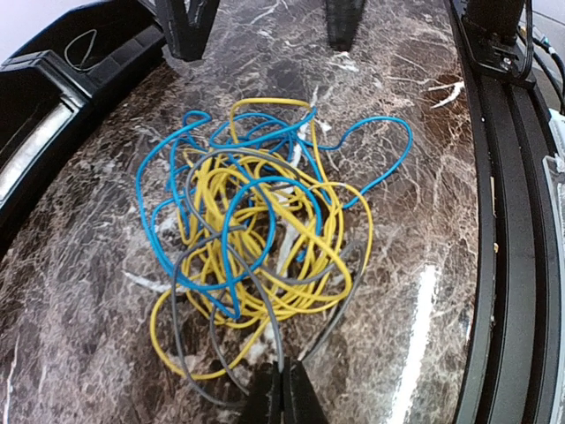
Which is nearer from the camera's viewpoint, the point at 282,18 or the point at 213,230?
the point at 213,230

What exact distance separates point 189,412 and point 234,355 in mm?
35

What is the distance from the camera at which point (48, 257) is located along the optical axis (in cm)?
16.5

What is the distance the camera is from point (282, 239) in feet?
0.50

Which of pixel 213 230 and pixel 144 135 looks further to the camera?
pixel 144 135

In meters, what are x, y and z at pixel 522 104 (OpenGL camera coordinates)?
(0.208, 0.091, -0.184)

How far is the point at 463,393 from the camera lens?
10.0cm

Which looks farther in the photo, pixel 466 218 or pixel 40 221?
pixel 40 221

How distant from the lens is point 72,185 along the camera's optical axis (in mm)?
197

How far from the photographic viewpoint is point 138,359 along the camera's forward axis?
0.13 metres

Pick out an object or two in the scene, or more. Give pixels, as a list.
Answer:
- grey cable strand [277,339]

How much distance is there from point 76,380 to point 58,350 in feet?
0.07

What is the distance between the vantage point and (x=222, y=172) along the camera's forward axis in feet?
0.47

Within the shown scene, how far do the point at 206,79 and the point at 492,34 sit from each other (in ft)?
0.96

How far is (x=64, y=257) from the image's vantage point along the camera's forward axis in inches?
6.43

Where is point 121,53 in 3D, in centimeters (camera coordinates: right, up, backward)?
(-13.6, 14.1, -21.8)

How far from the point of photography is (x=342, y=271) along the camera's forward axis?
0.13 metres

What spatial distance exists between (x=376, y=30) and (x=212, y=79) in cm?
17.5
